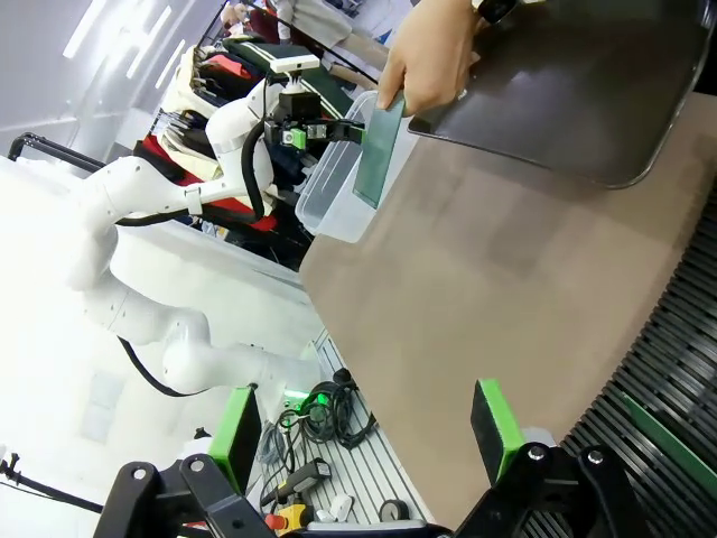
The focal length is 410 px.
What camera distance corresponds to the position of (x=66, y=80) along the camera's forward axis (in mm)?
2476

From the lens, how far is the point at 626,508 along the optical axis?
7.2cm

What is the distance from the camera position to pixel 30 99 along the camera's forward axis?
2.014 meters

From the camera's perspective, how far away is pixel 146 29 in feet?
12.100

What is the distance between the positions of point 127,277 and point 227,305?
0.544 meters

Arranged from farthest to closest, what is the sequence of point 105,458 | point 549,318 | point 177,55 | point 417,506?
point 177,55
point 105,458
point 417,506
point 549,318

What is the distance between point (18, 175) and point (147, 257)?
80.4 centimetres

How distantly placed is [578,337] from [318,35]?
3.086 metres

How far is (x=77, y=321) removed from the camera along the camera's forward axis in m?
1.712

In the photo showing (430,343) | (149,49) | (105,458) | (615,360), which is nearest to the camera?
(615,360)

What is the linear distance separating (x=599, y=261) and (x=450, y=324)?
0.223m

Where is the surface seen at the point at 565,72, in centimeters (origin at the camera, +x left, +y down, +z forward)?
(-25.0, -25.1, 40.6)

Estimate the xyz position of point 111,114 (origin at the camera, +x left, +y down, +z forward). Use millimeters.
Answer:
(3298, -2167, 4355)

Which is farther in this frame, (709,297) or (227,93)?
(227,93)

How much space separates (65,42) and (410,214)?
312.6 centimetres

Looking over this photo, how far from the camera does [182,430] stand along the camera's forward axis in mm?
2187

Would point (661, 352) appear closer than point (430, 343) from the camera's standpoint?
Yes

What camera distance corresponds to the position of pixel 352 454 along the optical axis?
809 mm

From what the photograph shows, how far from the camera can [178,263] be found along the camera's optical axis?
1846 mm

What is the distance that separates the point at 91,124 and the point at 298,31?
2865 mm

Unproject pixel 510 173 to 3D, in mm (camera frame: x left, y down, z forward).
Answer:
(-217, -152, 545)

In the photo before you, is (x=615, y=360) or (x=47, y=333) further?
(x=47, y=333)

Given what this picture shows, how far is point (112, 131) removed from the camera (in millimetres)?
4791
